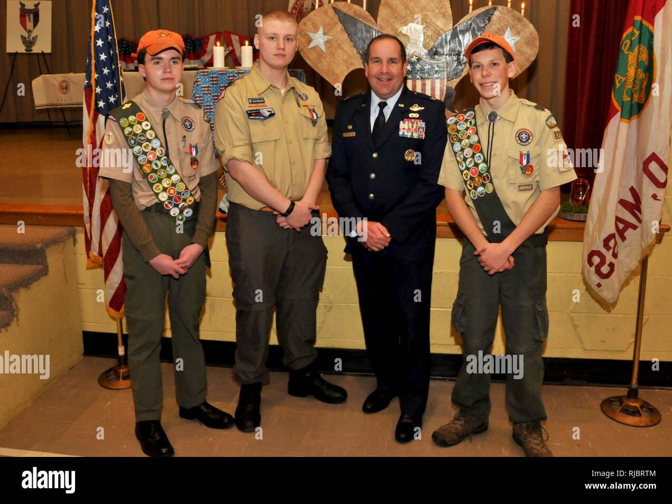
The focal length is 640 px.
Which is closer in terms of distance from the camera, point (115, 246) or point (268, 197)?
point (268, 197)

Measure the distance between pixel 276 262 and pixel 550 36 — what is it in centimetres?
559

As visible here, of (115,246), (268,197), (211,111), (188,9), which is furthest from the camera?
(188,9)

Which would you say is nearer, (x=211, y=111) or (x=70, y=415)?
(x=70, y=415)

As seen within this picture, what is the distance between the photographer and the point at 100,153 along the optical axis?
10.7 ft

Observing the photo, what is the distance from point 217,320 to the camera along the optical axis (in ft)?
12.0

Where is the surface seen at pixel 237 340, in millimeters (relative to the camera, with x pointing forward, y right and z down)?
(2969, -453, 409)

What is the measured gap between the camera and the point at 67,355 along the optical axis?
3.60 meters

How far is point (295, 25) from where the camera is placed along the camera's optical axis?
2.67 metres

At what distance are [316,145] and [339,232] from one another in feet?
1.88

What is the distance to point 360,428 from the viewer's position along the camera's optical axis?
2.98 metres

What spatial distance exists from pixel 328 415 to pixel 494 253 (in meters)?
1.16

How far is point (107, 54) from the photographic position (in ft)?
10.6

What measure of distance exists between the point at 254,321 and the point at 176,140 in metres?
0.86

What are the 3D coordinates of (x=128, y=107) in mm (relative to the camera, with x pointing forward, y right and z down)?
(2603, -837, -583)

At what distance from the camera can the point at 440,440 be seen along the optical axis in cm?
280

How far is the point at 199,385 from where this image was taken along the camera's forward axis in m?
2.95

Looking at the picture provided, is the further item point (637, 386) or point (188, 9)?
point (188, 9)

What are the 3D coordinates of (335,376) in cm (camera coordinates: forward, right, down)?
(355, 0, 69)

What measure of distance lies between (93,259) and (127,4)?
6.85 metres

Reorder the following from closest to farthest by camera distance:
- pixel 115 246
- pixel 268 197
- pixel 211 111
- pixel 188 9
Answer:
1. pixel 268 197
2. pixel 115 246
3. pixel 211 111
4. pixel 188 9

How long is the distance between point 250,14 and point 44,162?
380 cm
